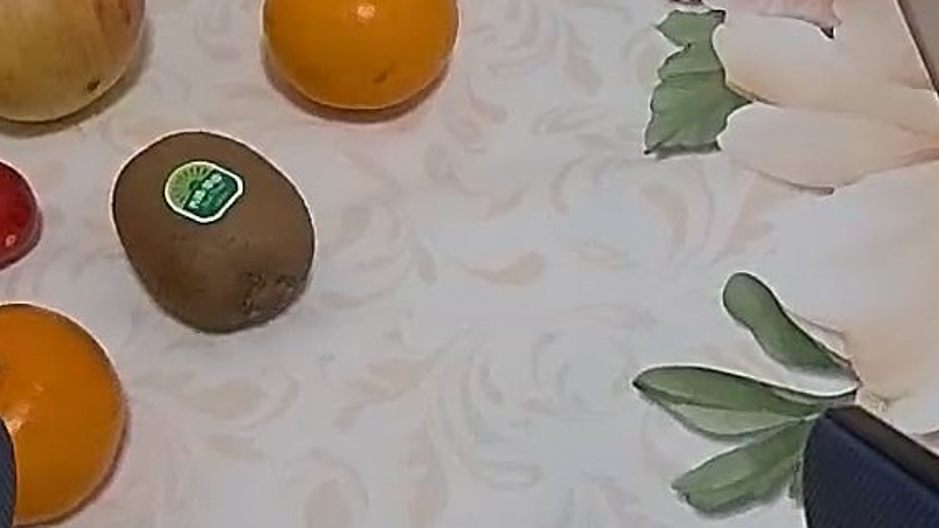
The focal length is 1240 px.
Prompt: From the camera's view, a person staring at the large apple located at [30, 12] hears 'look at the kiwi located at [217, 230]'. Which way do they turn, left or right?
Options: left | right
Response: right

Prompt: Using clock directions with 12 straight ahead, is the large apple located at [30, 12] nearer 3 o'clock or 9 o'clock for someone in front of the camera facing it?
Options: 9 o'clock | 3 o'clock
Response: 3 o'clock

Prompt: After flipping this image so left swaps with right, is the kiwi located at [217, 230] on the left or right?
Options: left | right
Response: right

